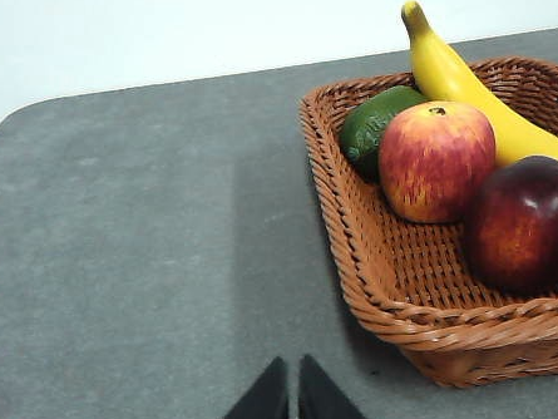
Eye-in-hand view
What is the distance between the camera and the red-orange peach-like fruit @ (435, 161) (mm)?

320 millimetres

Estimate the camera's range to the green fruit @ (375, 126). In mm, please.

387 millimetres

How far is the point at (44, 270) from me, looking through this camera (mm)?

385 millimetres

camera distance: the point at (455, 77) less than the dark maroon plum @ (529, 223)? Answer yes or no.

no

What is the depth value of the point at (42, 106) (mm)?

713 millimetres

